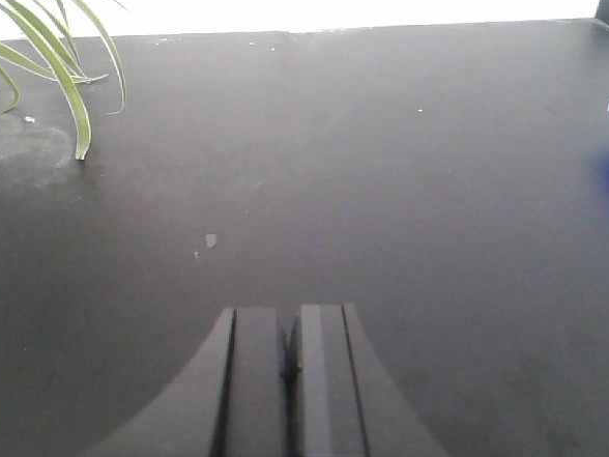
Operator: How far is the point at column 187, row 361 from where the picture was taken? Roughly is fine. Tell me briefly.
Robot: Somewhere near 0.28 m.
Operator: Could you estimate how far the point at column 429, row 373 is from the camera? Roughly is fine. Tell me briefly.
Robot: Approximately 0.27 m.
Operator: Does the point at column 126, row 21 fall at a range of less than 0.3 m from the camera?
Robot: no
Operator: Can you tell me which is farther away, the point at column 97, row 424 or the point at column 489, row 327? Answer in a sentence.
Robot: The point at column 489, row 327 is further.
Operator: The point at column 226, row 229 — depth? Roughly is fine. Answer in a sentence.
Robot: I'd estimate 0.37 m.
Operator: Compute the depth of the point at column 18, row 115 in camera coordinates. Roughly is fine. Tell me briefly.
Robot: Estimated at 0.53 m.
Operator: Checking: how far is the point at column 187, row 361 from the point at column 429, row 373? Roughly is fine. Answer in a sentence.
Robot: I get 0.13 m.
